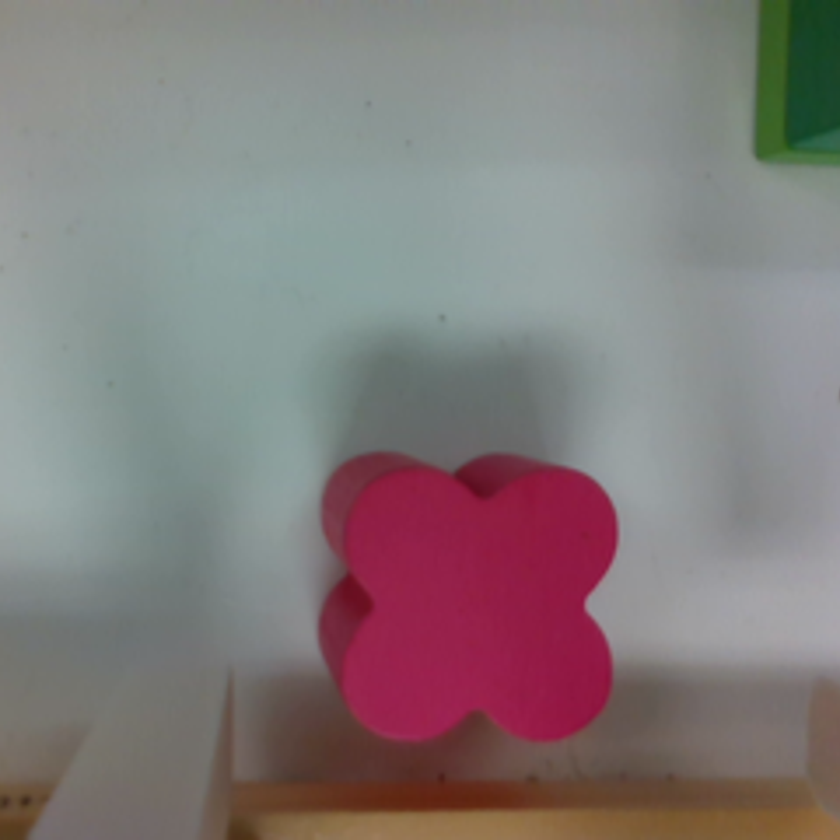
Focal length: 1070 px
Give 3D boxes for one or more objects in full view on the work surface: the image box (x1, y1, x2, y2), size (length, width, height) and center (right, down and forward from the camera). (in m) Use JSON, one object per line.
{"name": "pink flower-shaped block", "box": [318, 452, 616, 742], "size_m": [0.039, 0.039, 0.027], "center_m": [0.005, 0.025, 0.168]}

